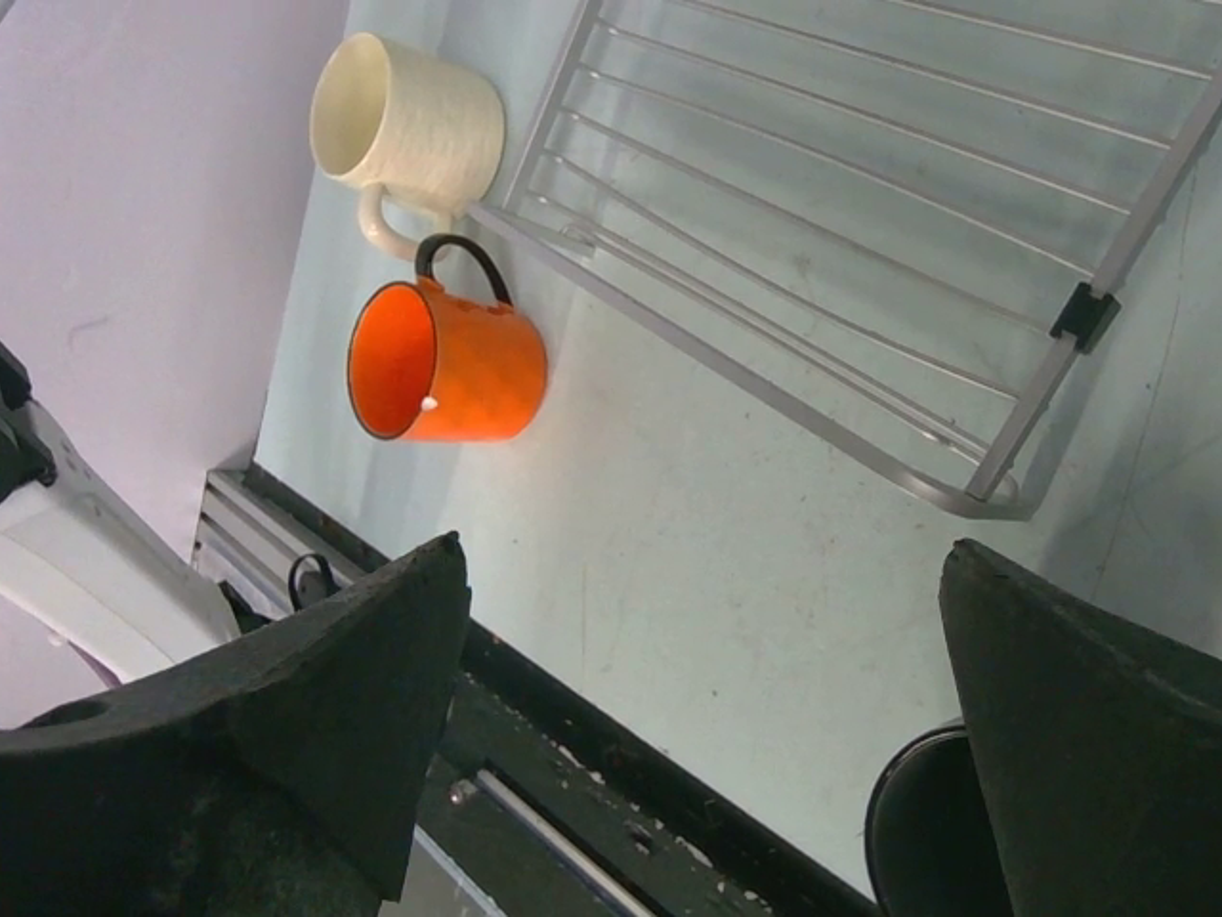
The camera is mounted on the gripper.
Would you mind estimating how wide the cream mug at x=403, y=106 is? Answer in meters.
Maybe 0.122 meters.

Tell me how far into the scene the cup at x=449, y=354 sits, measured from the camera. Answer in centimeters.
About 44.6 centimeters from the camera.

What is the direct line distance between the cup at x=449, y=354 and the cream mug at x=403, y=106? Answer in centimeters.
Looks like 16.3 centimeters.

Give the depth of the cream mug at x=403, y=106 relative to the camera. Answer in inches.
The camera is 19.1 inches from the cream mug at x=403, y=106.

